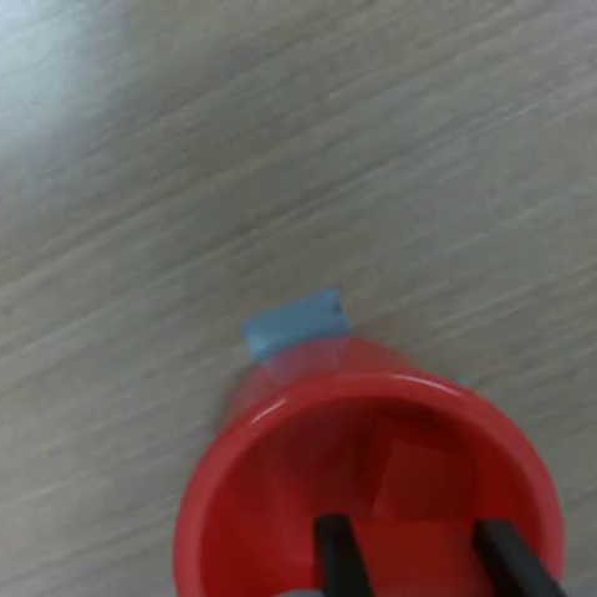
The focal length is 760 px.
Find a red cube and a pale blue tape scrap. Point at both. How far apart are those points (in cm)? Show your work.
Red cube: pixel (424, 479), depth ≈ 22.5 cm
Pale blue tape scrap: pixel (294, 323), depth ≈ 25.2 cm
Difference across the image ≈ 5.8 cm
Depth difference = 25.2 − 22.5 = 2.7 cm
Straight-line distance = √(difference across the image² + depth difference²) = √(5.8² + 2.7²) = 6.4 cm
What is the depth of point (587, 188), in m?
0.246
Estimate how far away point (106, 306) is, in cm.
24.9
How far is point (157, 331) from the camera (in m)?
0.251
